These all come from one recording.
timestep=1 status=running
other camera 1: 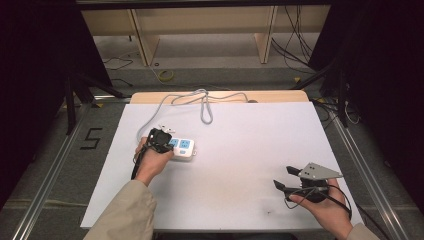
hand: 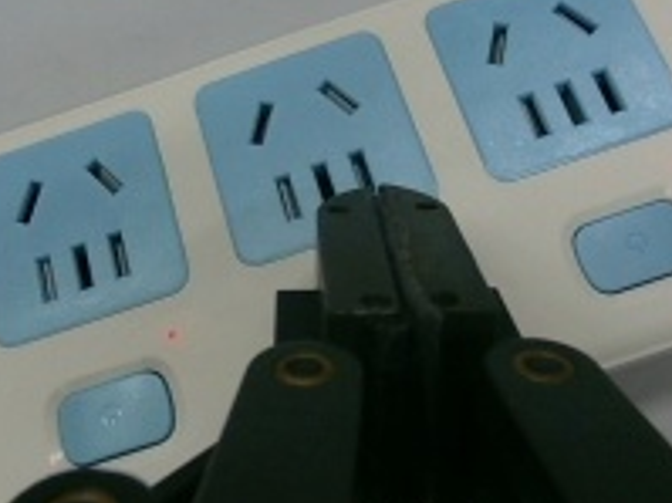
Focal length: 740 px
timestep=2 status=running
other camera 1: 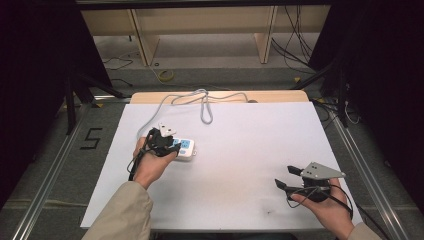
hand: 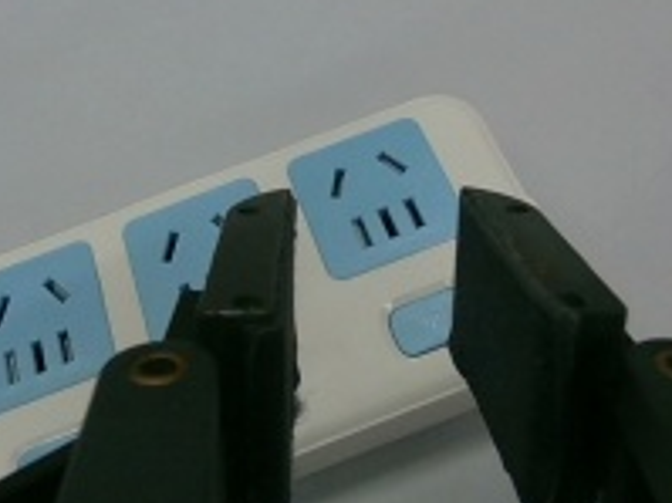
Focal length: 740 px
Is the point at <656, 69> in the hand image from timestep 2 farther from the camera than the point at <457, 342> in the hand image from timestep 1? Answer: Yes.
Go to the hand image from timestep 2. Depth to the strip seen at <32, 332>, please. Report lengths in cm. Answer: About 17 centimeters.
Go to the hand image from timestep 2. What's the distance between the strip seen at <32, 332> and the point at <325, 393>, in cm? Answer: About 7 centimeters.
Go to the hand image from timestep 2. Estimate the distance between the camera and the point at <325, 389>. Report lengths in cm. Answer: About 16 centimeters.
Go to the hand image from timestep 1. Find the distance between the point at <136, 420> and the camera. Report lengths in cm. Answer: About 11 centimeters.
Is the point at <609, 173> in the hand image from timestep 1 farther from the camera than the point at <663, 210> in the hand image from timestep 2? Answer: No.
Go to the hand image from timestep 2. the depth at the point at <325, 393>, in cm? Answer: About 15 centimeters.
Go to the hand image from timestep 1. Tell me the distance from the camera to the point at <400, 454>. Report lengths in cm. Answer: About 8 centimeters.
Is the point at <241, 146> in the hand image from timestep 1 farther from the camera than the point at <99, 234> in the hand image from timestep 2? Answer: No.
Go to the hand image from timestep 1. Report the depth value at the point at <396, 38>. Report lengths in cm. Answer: About 12 centimeters.
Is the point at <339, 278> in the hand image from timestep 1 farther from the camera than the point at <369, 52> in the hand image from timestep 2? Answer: No.
